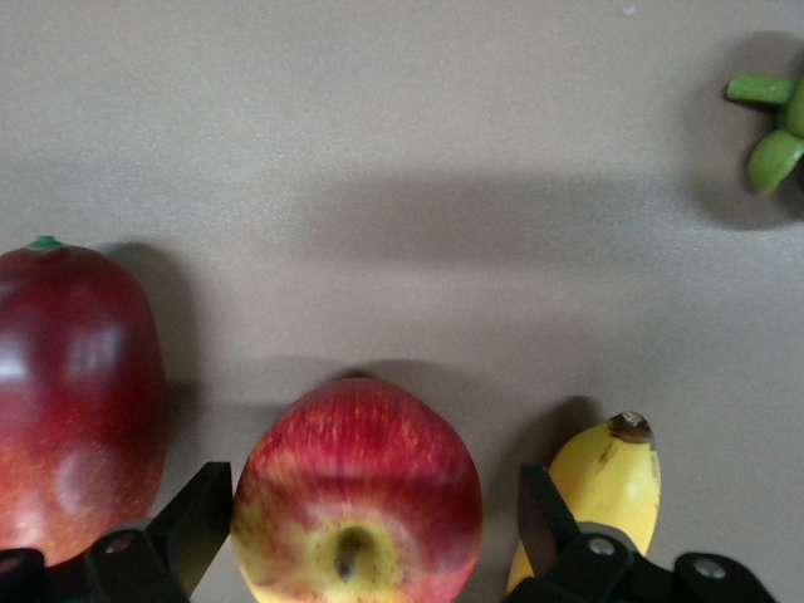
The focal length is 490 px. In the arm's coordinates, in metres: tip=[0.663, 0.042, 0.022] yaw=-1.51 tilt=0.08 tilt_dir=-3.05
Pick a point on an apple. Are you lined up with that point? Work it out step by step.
Apple: at (358, 504)
Spot straight below the gripper: (375, 490)
Error right in the image ≈ -0.002 m
Error up in the image ≈ 0.017 m (measured in the arm's xy plane; from this camera angle, the point appears below the landing spot)
Image right, in the arm's axes = (cos(yaw), sin(yaw)) = (cos(-1.51), sin(-1.51)) = (0.061, -0.998)
Image up, in the arm's axes = (-sin(yaw), cos(yaw)) = (0.998, 0.061)
Move = error right · image right + error up · image up = -0.002 · (0.061, -0.998) + 0.017 · (0.998, 0.061) = (0.017, 0.003) m
Target = tip + move = (0.663, 0.042) + (0.017, 0.003) = (0.680, 0.045) m
Length of the move = √(0.017² + 0.003²) = 0.017 m
Lined up (within 0.02 m)? 0.017 < 0.02, so yes
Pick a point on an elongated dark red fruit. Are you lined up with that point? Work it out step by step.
Elongated dark red fruit: at (76, 402)
Spot straight below the gripper: (375, 490)
Error right in the image ≈ -0.081 m
Error up in the image ≈ 0.041 m
Image right, in the arm's axes = (cos(yaw), sin(yaw)) = (cos(-1.51), sin(-1.51)) = (0.061, -0.998)
Image up, in the arm's axes = (-sin(yaw), cos(yaw)) = (0.998, 0.061)
Move = error right · image right + error up · image up = -0.081 · (0.061, -0.998) + 0.041 · (0.998, 0.061) = (0.036, 0.083) m
Target = tip + move = (0.663, 0.042) + (0.036, 0.083) = (0.699, 0.125) m
Length of the move = √(0.036² + 0.083²) = 0.090 m
Lined up (within 0.02 m)? 0.090 ≥ 0.02, so no
